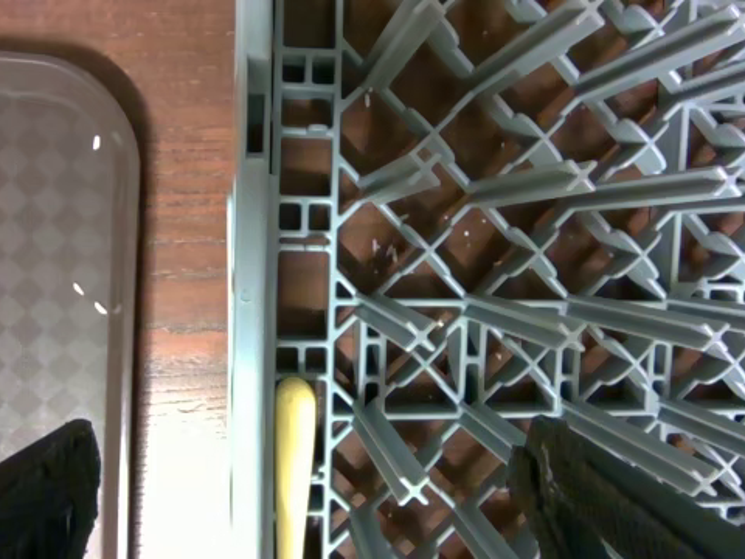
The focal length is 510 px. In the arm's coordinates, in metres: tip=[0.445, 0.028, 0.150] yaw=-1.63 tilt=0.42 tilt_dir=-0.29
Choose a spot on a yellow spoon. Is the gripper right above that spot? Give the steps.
Yellow spoon: at (294, 395)
Going straight down, the gripper lands at: (280, 381)
Error right in the image ≈ 0.010 m
Error up in the image ≈ -0.021 m
Image right, in the arm's axes = (cos(yaw), sin(yaw)) = (cos(-1.63), sin(-1.63)) = (-0.059, -0.998)
Image up, in the arm's axes = (-sin(yaw), cos(yaw)) = (0.998, -0.059)
Move = error right × image right + error up × image up = 0.010 × (-0.059, -0.998) + (-0.021) × (0.998, -0.059) = (-0.022, -0.009) m
Goal = tip + move = (0.445, 0.028) + (-0.022, -0.009) = (0.423, 0.019) m
Length of the move = √((-0.022)² + (-0.009)²) = 0.024 m
Lined up (within 0.02 m)? 0.024 ≥ 0.02, so no
